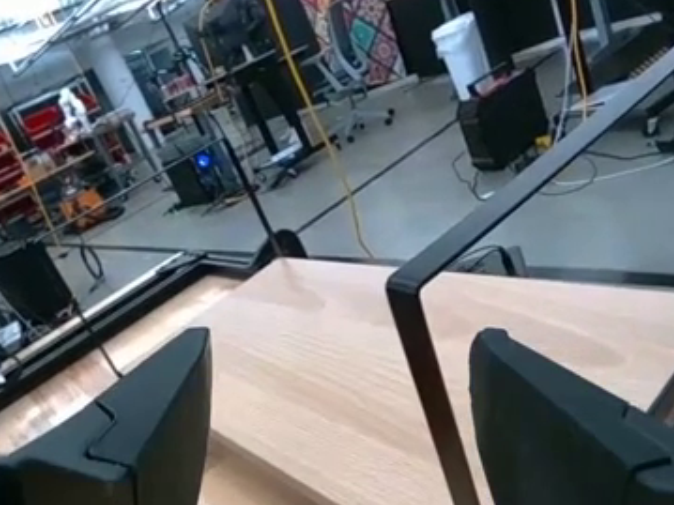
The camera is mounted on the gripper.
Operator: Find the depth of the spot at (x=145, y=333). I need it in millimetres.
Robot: approximately 716 mm
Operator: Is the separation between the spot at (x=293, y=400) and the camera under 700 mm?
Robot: yep
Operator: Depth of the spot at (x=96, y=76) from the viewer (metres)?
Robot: approximately 4.294 m
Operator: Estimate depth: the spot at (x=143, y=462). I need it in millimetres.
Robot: approximately 63 mm
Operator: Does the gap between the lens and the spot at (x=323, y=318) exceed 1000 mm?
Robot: nope
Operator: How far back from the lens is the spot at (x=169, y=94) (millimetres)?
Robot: approximately 4449 mm
